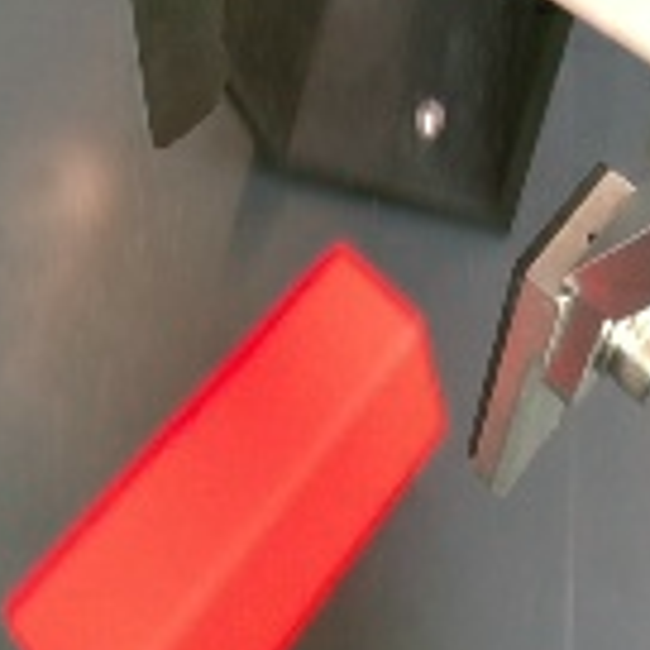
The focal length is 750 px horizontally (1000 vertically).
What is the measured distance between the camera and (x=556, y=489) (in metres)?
0.210

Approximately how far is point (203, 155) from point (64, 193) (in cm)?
4.8

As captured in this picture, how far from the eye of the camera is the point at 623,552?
0.666 ft

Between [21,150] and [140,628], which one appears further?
[21,150]

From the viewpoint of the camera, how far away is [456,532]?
202 mm

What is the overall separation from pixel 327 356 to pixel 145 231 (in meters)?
0.097

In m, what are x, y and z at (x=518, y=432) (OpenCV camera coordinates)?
(0.033, 0.014, 0.130)

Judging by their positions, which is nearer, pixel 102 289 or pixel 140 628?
pixel 140 628

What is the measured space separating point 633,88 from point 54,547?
239mm

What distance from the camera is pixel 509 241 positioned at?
9.89 inches

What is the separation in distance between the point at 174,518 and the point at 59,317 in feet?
0.313

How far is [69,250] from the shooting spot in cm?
23.7

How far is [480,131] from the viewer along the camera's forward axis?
0.263m

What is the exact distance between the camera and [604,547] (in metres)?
0.204

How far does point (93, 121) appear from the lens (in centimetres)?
26.4

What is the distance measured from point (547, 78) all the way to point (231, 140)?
0.351 ft

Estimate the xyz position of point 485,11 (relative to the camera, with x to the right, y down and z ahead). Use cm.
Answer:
(6.1, -8.9, 29.4)

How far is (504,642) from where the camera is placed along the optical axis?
0.189 meters

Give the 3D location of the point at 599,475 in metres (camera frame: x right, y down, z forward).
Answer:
(0.078, 0.032, 0.214)

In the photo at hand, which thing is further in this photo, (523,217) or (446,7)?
(446,7)

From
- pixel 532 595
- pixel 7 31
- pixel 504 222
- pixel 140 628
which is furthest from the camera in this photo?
pixel 7 31

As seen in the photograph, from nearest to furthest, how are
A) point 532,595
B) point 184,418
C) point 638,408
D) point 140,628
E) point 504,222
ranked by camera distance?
point 140,628
point 184,418
point 532,595
point 638,408
point 504,222

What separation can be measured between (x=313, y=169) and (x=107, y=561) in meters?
0.136
